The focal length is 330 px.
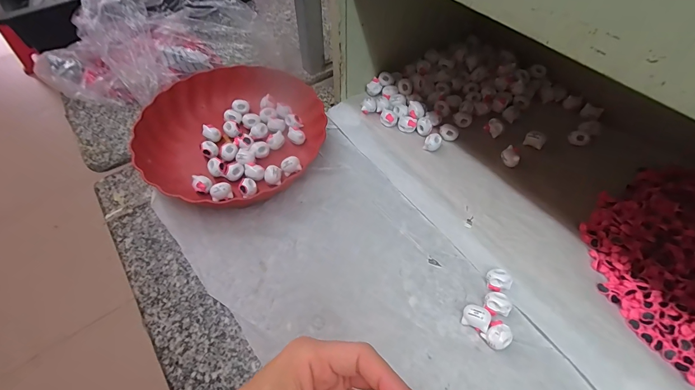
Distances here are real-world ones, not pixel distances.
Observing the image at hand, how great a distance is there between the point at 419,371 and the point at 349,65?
15.39 inches

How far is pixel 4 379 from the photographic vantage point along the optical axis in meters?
0.997

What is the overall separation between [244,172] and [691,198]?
1.734ft

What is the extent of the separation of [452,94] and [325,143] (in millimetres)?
219

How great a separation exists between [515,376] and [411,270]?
0.136 m

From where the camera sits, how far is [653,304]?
319 millimetres

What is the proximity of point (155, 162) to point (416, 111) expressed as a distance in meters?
0.362

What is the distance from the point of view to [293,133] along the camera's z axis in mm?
471

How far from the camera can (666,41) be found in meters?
0.175

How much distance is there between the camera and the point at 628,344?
0.310 meters

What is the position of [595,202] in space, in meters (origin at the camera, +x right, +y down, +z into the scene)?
(0.304, 0.009, 0.403)

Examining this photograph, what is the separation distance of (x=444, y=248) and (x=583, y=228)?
16.0 cm

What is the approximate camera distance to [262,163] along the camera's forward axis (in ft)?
1.507

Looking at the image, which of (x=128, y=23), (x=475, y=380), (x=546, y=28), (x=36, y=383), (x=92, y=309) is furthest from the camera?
(x=92, y=309)

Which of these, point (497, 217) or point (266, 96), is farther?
point (266, 96)

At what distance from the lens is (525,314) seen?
1.117 feet

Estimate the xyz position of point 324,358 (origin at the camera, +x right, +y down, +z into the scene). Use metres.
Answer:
(-0.013, 0.095, 0.191)

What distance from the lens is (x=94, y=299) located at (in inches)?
46.52

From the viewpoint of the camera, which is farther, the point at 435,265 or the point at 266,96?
the point at 266,96

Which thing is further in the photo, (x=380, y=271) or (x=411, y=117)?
(x=411, y=117)

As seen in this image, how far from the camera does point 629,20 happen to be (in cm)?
18.3

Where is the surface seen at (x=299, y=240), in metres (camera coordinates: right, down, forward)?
(-0.058, 0.055, 0.395)

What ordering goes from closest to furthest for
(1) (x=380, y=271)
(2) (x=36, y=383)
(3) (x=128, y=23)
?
1. (1) (x=380, y=271)
2. (3) (x=128, y=23)
3. (2) (x=36, y=383)
